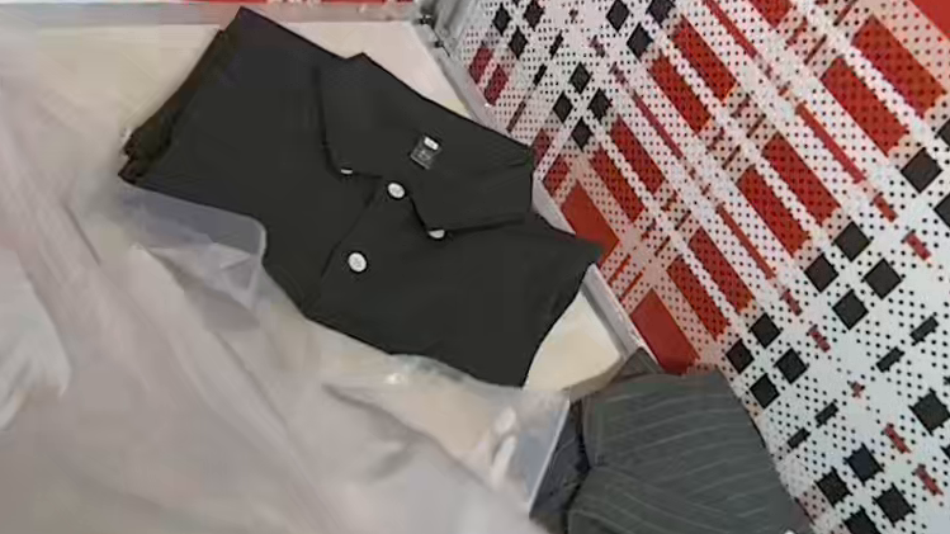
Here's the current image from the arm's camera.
Operator: Estimate the black shirt near (412, 253)'s real width, not how big it looks in the image.
[A] 0.29 m
[B] 0.19 m
[C] 0.13 m
[D] 0.44 m
Robot: [A]
Operator: depth of the black shirt near (412, 253)
[A] 1.00 m
[B] 0.57 m
Robot: [B]
